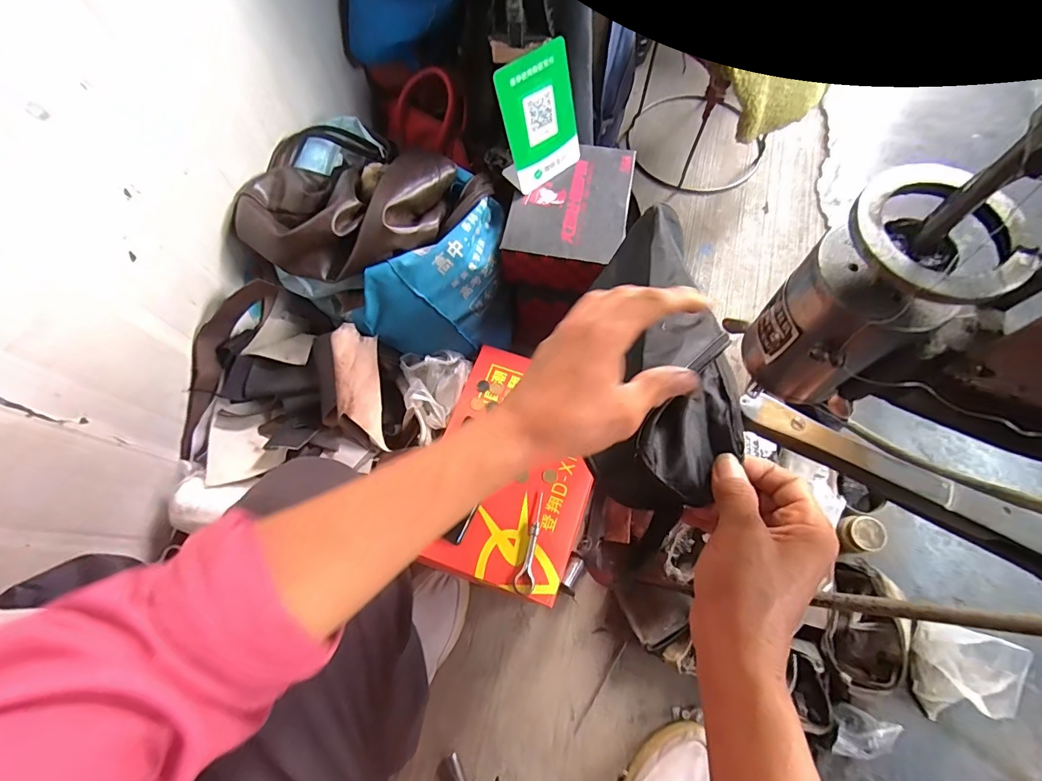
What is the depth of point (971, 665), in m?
0.546
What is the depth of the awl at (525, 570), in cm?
59.6
